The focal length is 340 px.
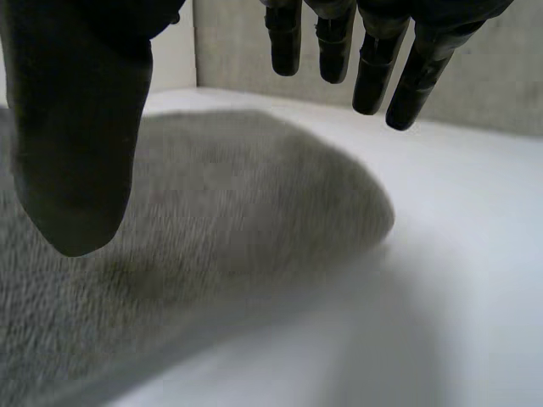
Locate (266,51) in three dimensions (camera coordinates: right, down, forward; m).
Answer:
(-0.004, -0.363, 0.809)

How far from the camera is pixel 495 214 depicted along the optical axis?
0.309m

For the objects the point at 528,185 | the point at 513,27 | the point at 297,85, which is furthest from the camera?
the point at 297,85

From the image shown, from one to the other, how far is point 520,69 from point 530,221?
0.376 meters

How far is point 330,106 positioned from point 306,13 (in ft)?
0.667

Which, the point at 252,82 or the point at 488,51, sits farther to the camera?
the point at 252,82

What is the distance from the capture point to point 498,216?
1.003ft

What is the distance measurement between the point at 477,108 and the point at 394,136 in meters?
0.188

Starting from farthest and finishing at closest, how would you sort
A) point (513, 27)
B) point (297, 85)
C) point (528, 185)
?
1. point (297, 85)
2. point (513, 27)
3. point (528, 185)

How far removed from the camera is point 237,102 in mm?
761

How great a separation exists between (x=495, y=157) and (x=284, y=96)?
49.1 centimetres

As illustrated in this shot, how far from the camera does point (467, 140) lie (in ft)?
1.754

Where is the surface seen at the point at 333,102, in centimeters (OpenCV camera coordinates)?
(14.6, -22.0, 74.6)

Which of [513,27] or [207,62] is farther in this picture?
[207,62]

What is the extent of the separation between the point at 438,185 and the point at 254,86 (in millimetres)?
615

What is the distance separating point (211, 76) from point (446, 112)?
618 mm

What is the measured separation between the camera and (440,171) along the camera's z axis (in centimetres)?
40.3

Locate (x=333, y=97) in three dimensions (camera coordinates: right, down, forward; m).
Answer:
(0.144, -0.231, 0.745)

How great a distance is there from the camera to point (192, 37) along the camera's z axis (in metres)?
0.909

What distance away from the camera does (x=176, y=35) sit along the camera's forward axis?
86.3cm

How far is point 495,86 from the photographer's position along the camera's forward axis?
564 millimetres

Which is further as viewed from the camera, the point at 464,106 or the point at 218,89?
the point at 218,89

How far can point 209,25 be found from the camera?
886 millimetres
